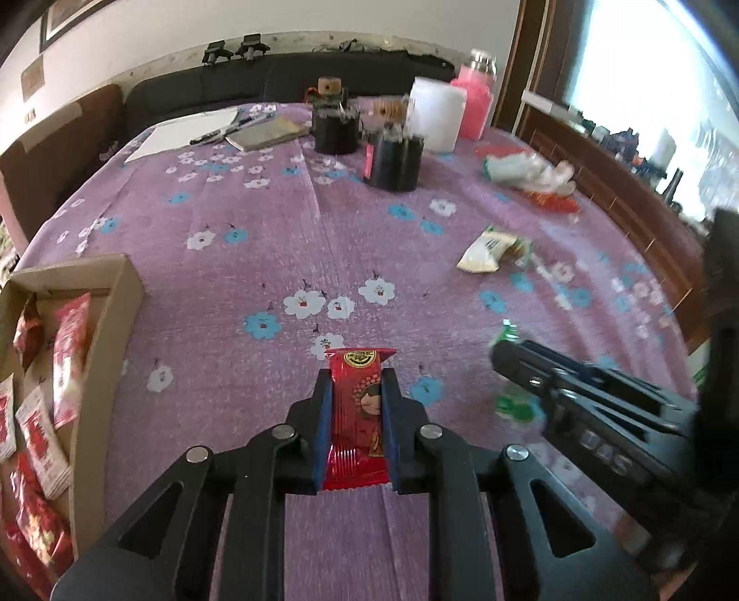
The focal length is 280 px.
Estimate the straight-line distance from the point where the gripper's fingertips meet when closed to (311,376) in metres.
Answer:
0.030

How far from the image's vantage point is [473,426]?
0.137 meters

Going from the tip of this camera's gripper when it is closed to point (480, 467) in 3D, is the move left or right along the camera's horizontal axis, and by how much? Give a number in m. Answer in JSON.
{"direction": "right", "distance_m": 0.035}

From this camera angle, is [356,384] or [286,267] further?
[286,267]

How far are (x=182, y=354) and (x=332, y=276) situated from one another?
0.364 ft

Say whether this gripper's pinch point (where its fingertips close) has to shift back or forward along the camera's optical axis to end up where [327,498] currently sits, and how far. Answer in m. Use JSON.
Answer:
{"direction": "back", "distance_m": 0.021}

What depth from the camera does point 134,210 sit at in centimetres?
22.8

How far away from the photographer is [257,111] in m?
0.428

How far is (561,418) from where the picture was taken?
6.9cm

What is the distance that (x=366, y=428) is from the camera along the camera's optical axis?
0.098 m

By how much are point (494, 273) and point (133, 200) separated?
1.269ft

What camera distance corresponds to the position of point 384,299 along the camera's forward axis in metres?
0.188

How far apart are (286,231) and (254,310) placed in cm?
7.8

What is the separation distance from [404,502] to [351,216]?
21.3cm

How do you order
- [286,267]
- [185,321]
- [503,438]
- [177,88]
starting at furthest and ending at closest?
[177,88], [286,267], [185,321], [503,438]

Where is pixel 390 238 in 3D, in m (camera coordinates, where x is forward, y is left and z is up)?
(0.225, -0.028, 0.052)

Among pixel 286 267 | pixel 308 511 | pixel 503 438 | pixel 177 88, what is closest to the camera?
pixel 308 511

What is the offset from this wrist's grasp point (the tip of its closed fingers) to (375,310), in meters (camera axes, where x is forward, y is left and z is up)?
(0.050, -0.013, 0.030)

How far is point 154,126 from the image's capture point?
0.402 metres

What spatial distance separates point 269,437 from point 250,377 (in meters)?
0.080

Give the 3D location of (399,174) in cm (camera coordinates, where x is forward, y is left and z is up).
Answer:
(25.5, -4.3, 12.5)

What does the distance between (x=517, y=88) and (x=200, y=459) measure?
5.845 feet

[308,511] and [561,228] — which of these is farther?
[561,228]

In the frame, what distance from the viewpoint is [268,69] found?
94.3 centimetres

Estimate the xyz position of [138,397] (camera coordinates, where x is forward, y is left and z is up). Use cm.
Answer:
(12.4, 12.6, -5.5)

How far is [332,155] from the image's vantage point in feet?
1.053

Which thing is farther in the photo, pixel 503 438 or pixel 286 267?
pixel 286 267
